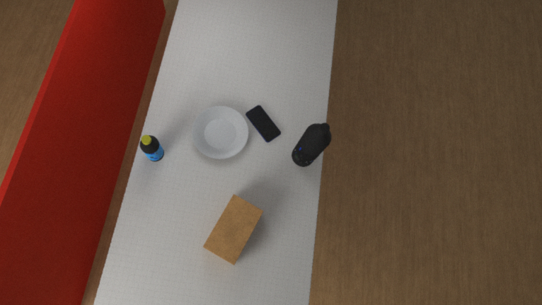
Q1. Which lies at the greater depth: the phone @ (263, 123) or the box @ (233, 229)? Tell me briefly.
A1. It's the phone.

Q2. Depth reading at the plate @ (220, 132)? Tell me briefly.
A2. Estimated at 1.31m.

Q3. Estimate how far from the lens the spot at (251, 220) is. Tell me briefly.
A3. Roughly 1.17m from the viewpoint.

Q4. Which of these two is further from the camera: the spot at (246, 133), the bottle @ (311, 144)? Tell me briefly.
A4. I think the spot at (246, 133).

Q5. Depth estimate for the spot at (509, 133), please. Tell me briefly.
A5. Close to 2.27m.

Q6. Estimate the extra distance from the camera to the spot at (260, 119) compared with the spot at (124, 279). Tell me briefly.
A6. It's 0.21m farther away.

Q7. Of the spot at (325, 191) and the spot at (211, 129), which has the smaller depth? Tell me briefly.
A7. I'd say the spot at (211, 129).

Q8. How far is the spot at (246, 133) away from the phone @ (263, 123)? Tell me briefly.
A8. approx 0.08m

